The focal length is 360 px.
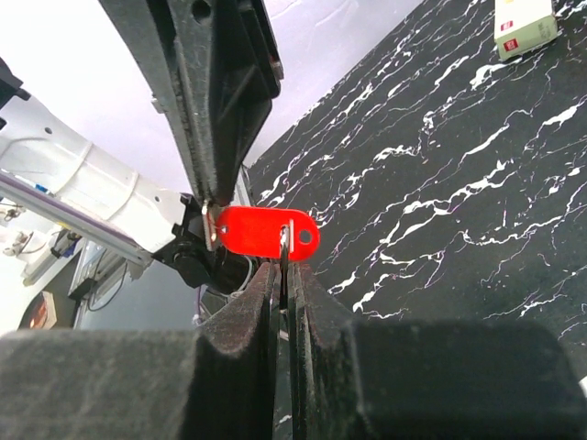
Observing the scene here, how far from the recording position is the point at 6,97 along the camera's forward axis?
31.6cm

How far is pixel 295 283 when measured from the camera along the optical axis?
0.389 ft

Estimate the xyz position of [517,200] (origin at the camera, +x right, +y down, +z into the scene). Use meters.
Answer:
(0.204, -0.021, 0.326)

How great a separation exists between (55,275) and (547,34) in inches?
53.31

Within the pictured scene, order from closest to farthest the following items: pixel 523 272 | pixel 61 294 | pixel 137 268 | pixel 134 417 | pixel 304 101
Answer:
pixel 134 417 < pixel 523 272 < pixel 304 101 < pixel 137 268 < pixel 61 294

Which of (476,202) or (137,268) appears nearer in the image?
(476,202)

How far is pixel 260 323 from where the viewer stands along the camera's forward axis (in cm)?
8.4

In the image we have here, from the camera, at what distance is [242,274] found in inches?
19.20

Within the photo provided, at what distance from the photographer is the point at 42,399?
2.9 cm

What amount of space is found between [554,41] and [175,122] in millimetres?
442

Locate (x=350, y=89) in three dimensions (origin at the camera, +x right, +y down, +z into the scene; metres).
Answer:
(0.097, -0.230, 0.616)

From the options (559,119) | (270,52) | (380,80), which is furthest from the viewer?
(380,80)

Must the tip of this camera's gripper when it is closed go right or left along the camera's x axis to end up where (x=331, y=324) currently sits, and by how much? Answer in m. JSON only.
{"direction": "right", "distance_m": 0.017}

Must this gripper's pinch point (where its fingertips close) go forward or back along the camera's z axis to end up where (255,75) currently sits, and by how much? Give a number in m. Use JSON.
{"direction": "forward", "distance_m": 0.040}

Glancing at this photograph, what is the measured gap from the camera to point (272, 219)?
15.1 centimetres

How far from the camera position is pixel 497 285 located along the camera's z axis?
299mm

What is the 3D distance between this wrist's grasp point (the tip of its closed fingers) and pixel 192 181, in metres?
0.051

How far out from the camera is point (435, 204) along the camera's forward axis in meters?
0.382

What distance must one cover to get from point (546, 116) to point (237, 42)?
327 mm

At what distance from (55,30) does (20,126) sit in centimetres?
33.2

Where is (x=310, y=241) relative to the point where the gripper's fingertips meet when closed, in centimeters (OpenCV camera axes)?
(1.5, -0.9, 0.1)

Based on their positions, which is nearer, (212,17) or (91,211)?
(212,17)

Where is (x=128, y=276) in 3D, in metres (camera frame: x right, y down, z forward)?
(-0.375, 0.120, 0.814)

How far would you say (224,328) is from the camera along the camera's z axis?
8.0cm

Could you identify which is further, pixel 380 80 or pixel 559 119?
pixel 380 80

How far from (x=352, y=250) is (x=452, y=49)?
32.1 centimetres

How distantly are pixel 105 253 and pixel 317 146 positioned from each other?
64.4cm
